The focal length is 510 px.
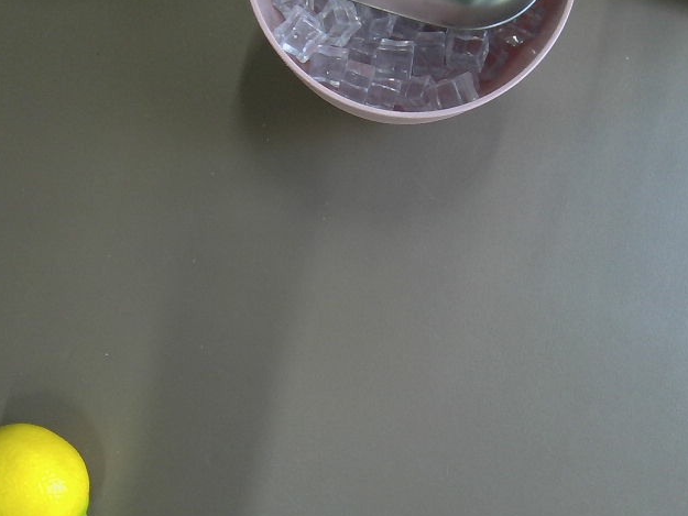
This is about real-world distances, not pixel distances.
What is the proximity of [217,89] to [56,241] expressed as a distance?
167 mm

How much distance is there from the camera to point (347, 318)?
381mm

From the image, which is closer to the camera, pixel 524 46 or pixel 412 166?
pixel 524 46

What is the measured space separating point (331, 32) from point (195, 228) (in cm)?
17.1

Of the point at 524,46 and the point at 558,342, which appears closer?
the point at 524,46

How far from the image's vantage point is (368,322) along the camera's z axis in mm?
381

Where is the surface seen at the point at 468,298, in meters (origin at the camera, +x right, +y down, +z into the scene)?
(0.093, 0.031, 0.383)

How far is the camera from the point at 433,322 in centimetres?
38.2

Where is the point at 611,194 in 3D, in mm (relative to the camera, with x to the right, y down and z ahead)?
(203, -49, 387)

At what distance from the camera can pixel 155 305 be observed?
14.99 inches

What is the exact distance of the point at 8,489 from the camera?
31.6cm

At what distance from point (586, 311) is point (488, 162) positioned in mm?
134

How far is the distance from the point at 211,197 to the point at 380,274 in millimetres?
140

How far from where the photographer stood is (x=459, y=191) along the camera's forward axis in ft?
1.267

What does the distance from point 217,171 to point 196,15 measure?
122 millimetres

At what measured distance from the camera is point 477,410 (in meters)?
0.379

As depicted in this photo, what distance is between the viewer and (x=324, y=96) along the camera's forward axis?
12.09 inches

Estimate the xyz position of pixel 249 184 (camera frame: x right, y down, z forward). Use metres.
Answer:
(-0.072, -0.056, 0.385)

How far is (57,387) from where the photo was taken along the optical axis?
14.86 inches

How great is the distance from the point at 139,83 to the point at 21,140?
9.9 centimetres
